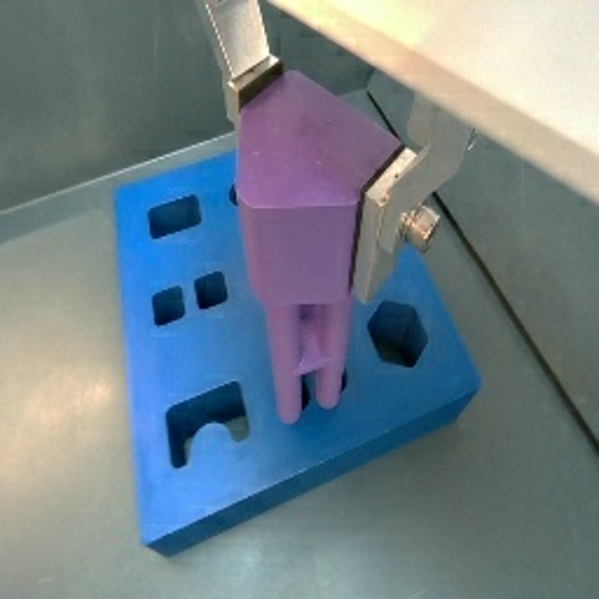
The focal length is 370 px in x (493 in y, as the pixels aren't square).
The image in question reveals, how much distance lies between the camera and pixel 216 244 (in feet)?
0.964

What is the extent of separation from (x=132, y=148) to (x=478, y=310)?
0.375 meters

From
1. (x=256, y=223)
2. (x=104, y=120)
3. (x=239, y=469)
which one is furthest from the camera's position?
(x=104, y=120)

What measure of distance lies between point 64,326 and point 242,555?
0.215m

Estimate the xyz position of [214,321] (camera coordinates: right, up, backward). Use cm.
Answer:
(-5.7, -1.2, -26.3)

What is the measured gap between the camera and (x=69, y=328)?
1.043ft

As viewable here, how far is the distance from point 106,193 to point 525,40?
410 mm

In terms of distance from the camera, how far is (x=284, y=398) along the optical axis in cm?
20.5

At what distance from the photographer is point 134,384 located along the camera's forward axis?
24.3 centimetres

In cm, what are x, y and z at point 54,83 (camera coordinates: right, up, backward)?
(-22.4, 15.3, -34.1)

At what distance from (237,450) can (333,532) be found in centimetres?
8.4

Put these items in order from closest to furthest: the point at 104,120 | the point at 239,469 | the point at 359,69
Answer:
the point at 239,469 → the point at 104,120 → the point at 359,69

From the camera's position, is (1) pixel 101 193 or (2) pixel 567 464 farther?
(1) pixel 101 193

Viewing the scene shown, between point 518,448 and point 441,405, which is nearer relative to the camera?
point 441,405

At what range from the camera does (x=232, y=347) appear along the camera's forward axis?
0.255 meters

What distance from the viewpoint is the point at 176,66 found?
37.6cm

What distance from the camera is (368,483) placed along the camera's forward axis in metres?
0.265

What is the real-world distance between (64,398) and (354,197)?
28.3 cm

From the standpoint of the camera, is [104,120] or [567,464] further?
[104,120]

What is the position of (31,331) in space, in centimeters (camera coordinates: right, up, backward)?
(-22.9, -2.1, -31.7)

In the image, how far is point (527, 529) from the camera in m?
0.251

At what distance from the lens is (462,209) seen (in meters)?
0.358

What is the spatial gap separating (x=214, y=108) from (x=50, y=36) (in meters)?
0.155
